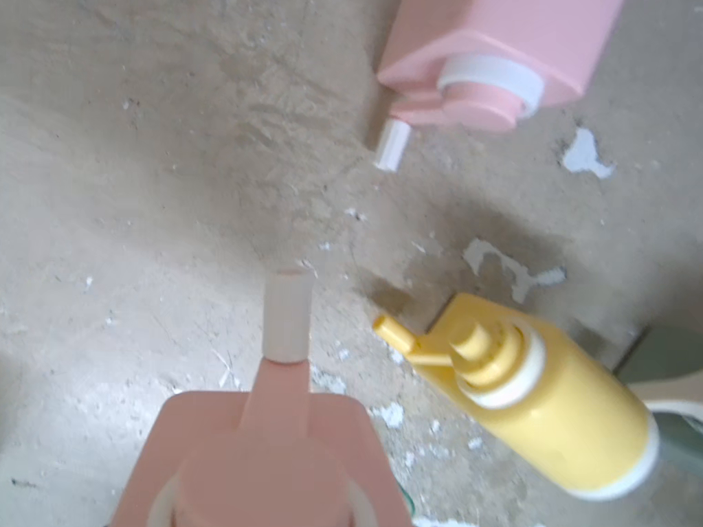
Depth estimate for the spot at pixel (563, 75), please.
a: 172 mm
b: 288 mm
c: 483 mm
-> a
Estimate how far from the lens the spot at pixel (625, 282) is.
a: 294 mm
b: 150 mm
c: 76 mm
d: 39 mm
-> a
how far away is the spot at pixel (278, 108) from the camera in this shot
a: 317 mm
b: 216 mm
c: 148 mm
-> b
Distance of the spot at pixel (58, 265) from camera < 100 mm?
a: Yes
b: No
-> b
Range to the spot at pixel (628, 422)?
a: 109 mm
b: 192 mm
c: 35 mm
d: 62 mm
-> b
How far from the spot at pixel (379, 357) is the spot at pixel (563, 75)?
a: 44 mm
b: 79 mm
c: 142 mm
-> c
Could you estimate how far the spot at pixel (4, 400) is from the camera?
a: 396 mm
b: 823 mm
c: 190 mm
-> c
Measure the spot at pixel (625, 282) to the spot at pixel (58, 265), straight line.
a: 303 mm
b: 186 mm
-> a
